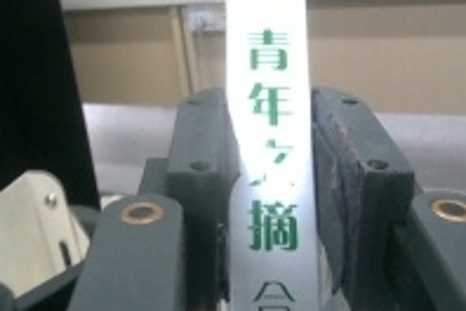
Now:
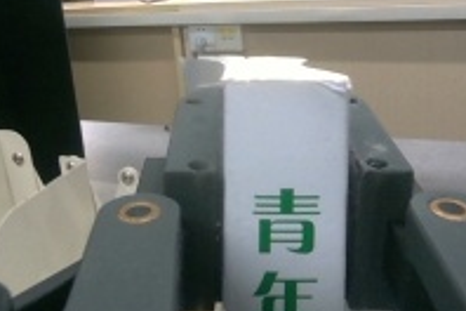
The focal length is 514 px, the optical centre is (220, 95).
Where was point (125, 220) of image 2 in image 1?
on the gripper
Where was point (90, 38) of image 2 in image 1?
[87, 20]
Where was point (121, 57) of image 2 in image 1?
[118, 39]
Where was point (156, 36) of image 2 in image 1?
[154, 16]
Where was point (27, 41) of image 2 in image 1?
[22, 29]
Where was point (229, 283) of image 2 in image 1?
moved
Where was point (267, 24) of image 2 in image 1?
hidden
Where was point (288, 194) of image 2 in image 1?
moved
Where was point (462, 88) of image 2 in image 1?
out of view
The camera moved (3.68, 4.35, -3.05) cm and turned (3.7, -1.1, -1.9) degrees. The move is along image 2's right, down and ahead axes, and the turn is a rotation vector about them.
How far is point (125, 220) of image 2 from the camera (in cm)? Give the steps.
In image 1: it moves with the camera, so can't triangulate
Estimated depth ≈ 7.0 cm
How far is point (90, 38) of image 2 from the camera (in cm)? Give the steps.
In image 1: (87, 20)
Lens distortion: small
Without the rotation = (87, 20) rotated by (-3.7, 1.1, 1.9) degrees = (100, 50)
Parallax in y = 50 − 38 = 12 px
Pixels from centre = 50 − 95 = -45 px
Depth = (focal length × move down − pixels from centre × move ahead) / parallax = (514 × 4.35 − (-45) × (-3.05)) / 12 = (2235.9 − 137.25) / 12 = 2098.65 / 12 = 174.9 cm
